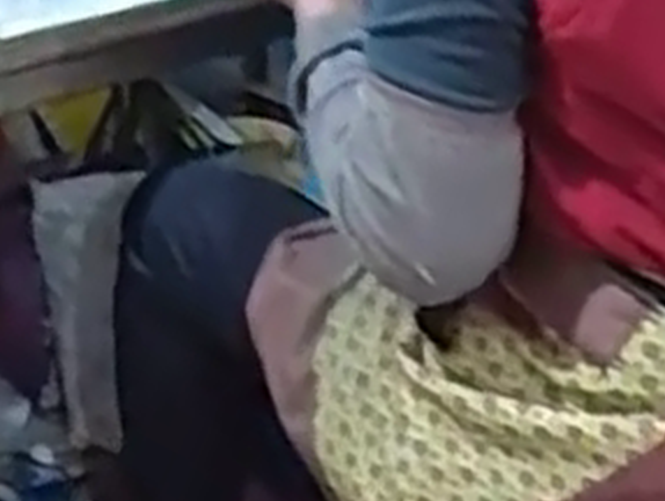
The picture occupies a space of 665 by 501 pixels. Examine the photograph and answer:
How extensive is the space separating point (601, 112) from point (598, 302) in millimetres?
125

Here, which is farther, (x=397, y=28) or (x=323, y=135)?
(x=323, y=135)

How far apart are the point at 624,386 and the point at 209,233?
358mm

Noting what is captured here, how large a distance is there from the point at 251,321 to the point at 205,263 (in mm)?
65

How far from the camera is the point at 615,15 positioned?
0.706 metres

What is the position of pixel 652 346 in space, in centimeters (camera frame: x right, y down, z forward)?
(17.3, 5.1, 80.4)

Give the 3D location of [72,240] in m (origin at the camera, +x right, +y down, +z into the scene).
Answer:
(-0.249, -0.010, 1.390)

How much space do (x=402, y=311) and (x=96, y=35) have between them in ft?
1.013

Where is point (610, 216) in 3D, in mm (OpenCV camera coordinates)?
(148, -18, 786)

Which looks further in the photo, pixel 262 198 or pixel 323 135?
pixel 262 198

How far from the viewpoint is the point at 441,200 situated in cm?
77.9

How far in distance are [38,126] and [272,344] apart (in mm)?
1158

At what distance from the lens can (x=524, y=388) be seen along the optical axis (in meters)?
0.863

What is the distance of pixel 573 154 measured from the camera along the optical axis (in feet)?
2.592

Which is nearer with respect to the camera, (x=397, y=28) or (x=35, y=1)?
(x=397, y=28)

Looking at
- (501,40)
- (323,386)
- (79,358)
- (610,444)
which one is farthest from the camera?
(79,358)

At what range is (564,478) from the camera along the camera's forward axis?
0.848 metres

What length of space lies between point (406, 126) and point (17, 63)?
379 millimetres

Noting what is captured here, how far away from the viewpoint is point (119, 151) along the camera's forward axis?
1.508m

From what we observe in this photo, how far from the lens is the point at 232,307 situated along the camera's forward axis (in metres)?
1.057

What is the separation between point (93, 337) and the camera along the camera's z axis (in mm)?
1437

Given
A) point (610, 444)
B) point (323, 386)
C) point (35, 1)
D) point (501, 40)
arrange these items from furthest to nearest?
1. point (35, 1)
2. point (323, 386)
3. point (610, 444)
4. point (501, 40)

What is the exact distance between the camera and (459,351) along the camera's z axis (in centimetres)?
89.7
